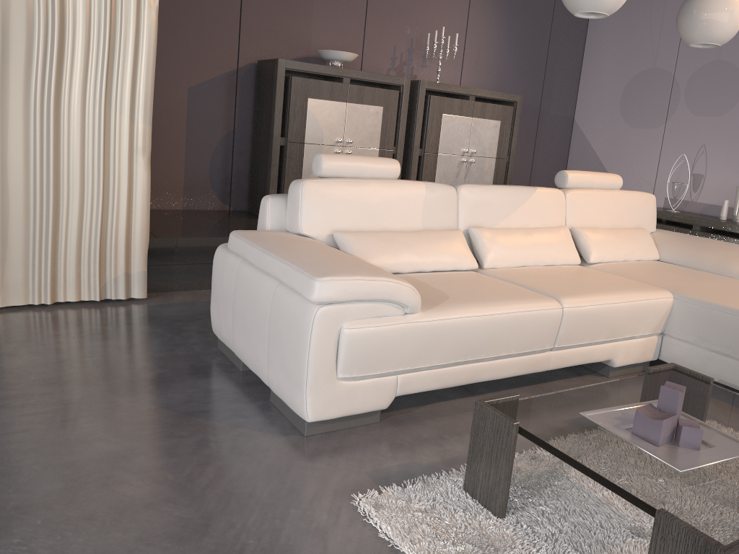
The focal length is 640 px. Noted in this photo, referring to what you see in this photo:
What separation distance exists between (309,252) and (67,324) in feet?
4.38

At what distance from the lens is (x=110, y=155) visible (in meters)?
3.08

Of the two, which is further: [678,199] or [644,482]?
[678,199]

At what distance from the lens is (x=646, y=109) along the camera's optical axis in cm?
564

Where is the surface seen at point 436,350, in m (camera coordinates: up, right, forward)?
(-0.36, 0.23, 2.18)

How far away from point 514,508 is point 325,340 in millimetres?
709

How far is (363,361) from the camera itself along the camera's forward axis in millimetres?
2026

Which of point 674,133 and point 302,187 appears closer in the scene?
point 302,187

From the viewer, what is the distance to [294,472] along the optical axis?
1815 mm

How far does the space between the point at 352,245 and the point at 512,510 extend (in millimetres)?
1195

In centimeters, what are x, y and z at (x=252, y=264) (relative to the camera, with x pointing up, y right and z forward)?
(-7, -42, 229)

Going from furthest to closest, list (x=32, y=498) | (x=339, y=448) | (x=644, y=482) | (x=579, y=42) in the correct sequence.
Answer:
(x=579, y=42), (x=339, y=448), (x=32, y=498), (x=644, y=482)

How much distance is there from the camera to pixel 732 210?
5023 mm

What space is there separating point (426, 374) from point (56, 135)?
79.4 inches

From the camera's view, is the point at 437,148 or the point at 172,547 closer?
the point at 172,547

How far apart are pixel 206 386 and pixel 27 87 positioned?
160 centimetres

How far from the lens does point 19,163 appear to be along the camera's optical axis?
2866 mm

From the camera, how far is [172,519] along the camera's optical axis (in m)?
1.56

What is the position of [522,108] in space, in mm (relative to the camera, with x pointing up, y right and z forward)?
(1274, 1427, 5946)

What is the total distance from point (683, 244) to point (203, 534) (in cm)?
304

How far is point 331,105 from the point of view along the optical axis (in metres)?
4.45

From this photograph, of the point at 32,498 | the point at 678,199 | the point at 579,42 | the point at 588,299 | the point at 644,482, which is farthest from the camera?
the point at 579,42

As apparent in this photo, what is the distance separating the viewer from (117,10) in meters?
2.96
